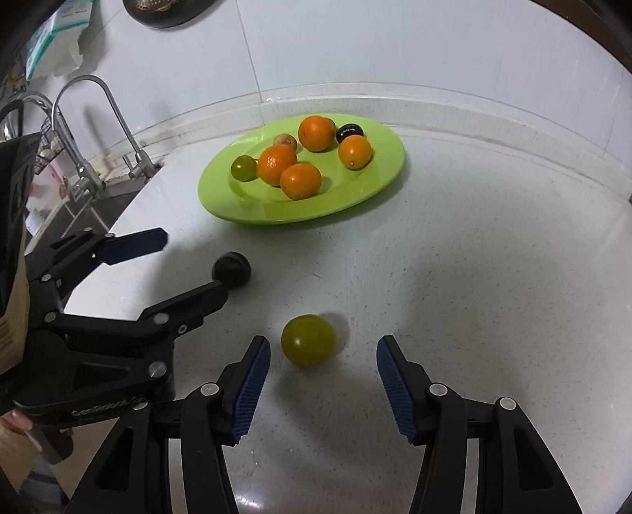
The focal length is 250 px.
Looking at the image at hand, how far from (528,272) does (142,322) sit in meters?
0.245

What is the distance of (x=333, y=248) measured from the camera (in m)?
0.182

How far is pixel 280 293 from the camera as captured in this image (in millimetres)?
165

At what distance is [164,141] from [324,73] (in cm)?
34.0

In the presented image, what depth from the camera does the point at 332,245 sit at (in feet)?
0.602

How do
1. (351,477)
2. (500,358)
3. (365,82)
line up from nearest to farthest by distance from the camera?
(351,477)
(500,358)
(365,82)

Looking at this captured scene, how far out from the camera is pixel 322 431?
0.108 metres

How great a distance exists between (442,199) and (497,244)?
0.063m

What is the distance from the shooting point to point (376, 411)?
0.110 meters

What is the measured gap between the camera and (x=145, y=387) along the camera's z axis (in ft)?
0.216

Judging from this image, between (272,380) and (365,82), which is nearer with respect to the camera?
(272,380)

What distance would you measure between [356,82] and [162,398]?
372 millimetres

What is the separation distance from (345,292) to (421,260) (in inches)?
2.30

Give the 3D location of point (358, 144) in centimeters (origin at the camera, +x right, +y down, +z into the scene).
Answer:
(3.9, -10.6, 21.5)

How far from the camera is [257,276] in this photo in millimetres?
177

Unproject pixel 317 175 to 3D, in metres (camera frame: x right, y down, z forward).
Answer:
(0.001, -0.067, 0.200)

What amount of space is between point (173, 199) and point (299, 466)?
1.006ft

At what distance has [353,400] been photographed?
0.381 ft

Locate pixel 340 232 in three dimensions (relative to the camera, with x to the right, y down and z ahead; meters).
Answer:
(0.019, -0.018, 0.191)

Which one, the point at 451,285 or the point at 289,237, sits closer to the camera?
the point at 451,285

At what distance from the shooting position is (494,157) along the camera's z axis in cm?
23.8

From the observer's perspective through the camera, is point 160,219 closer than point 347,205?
No

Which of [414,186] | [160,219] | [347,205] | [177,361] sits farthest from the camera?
[160,219]
